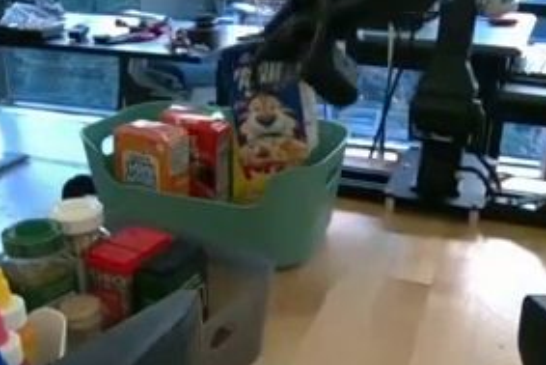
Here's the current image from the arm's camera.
From which side should air be blown at the cereal box at (151, 143) to move it away from the photo's middle, right or left? Right
If the cereal box at (151, 143) were pushed to the right in the image, would it end up nearer the photo's centre? Yes
